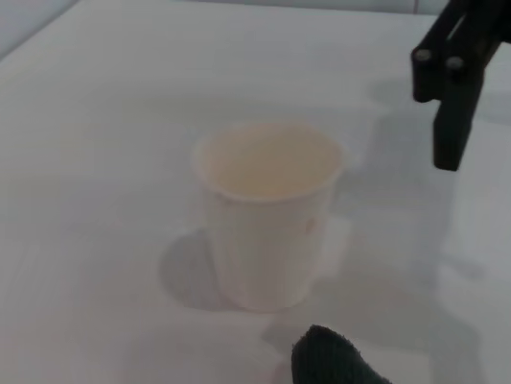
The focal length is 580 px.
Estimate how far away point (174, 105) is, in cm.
47.9
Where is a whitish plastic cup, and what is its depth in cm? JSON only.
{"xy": [268, 175], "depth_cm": 29.7}
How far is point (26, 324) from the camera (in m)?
0.297
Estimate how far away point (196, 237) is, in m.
0.349
